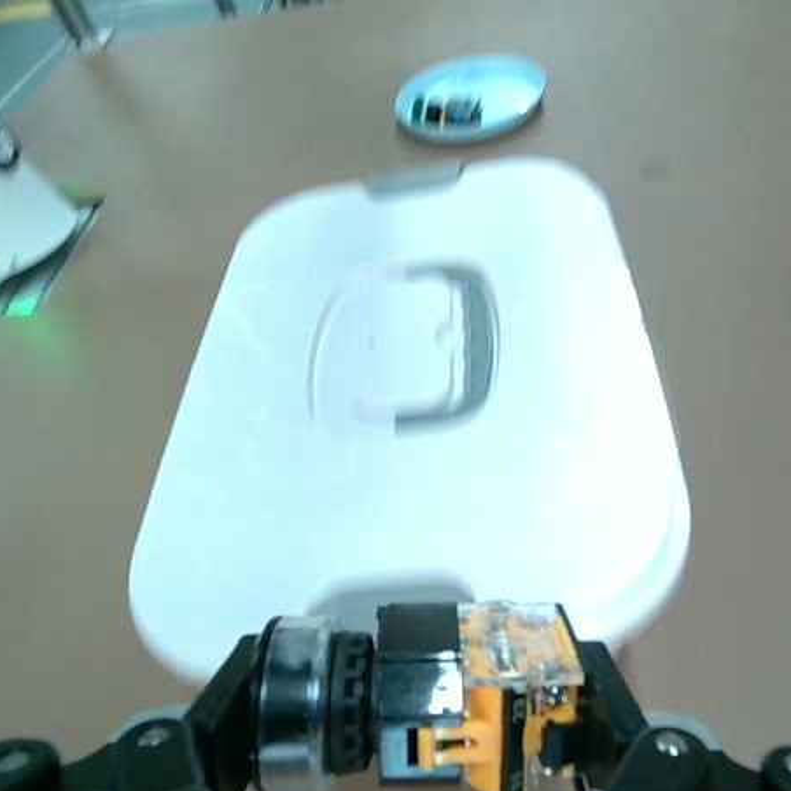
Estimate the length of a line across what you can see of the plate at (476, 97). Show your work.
Actual size ≈ 18.5 cm
Opposite edges: (396, 98), (541, 98)
Apparent size = 541 - 396 = 145 px
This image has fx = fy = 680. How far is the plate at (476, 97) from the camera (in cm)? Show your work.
Distance = focal length * actual size / apparent size = 680 * 18.5 / 145 = 86.8 cm
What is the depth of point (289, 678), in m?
0.132
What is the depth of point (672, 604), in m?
0.399
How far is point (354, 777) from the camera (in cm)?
35.7
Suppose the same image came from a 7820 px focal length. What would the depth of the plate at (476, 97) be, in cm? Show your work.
Distance = focal length * actual size / apparent size = 7820 * 18.5 / 145 = 997.7 cm
